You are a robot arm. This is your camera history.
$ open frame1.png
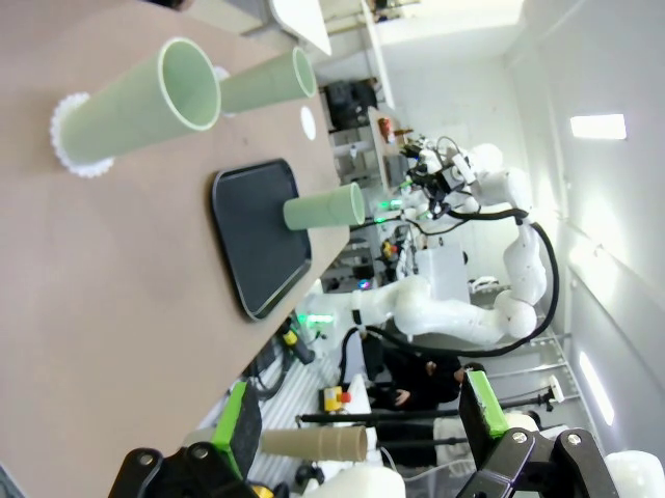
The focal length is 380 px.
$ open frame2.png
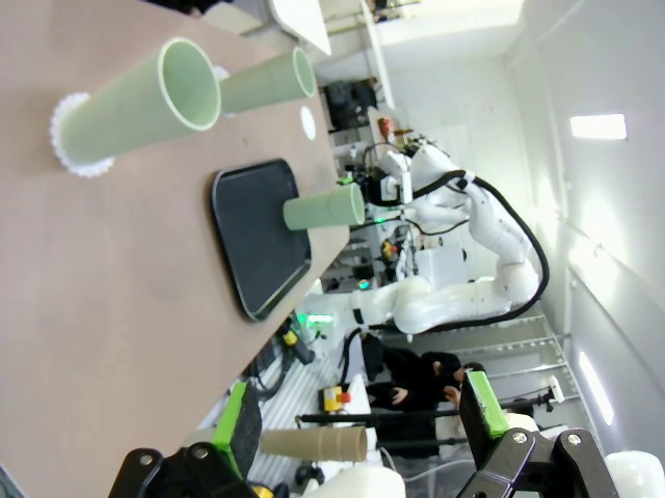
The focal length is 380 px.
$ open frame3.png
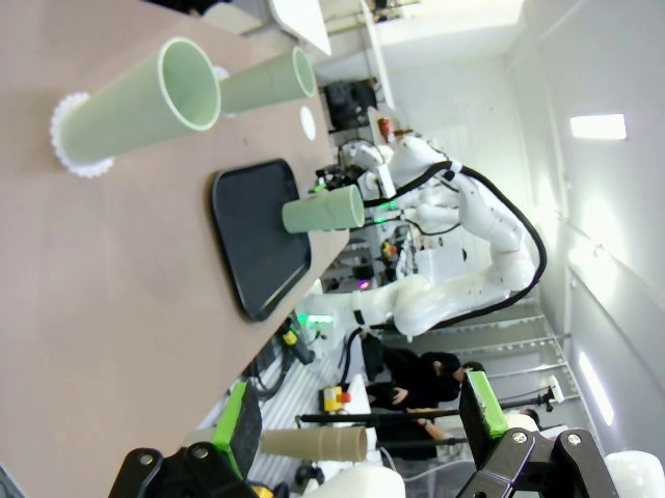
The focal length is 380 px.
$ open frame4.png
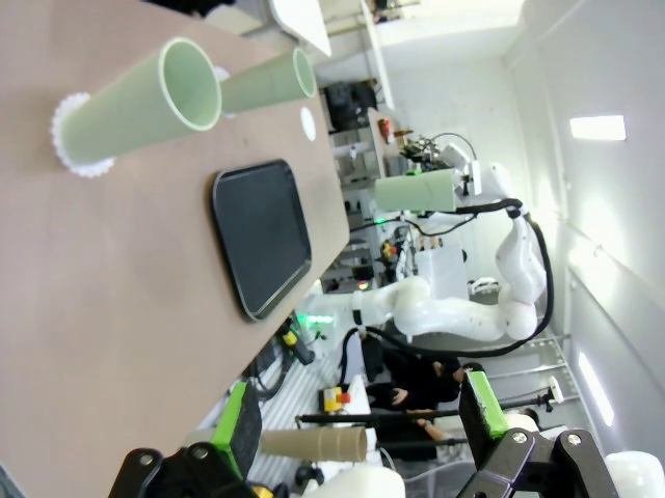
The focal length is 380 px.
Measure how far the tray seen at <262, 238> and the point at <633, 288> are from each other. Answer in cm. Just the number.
313.6
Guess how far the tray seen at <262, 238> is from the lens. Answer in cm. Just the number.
70.6
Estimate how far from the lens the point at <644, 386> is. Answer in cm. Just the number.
219.6
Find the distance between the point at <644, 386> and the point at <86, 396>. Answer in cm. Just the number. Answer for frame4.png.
351.4
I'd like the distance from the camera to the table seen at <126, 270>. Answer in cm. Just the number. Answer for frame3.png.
38.7
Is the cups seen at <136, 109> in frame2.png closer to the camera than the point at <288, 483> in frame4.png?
Yes
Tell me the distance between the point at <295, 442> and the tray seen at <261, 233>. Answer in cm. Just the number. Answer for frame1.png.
49.2
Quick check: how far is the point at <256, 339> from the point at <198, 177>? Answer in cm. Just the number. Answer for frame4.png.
28.8
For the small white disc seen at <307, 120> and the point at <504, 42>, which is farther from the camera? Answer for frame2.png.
point at <504, 42>
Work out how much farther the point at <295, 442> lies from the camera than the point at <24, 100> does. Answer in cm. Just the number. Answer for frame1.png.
55.2
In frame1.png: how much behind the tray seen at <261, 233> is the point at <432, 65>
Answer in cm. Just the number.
388.6
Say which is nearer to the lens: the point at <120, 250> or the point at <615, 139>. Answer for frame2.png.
point at <120, 250>
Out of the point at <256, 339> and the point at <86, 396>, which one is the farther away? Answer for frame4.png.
point at <256, 339>
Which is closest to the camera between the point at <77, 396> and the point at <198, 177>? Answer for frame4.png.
point at <77, 396>
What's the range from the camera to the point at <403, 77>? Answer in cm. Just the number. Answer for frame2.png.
488.1
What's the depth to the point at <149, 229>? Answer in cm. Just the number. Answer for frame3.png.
42.9
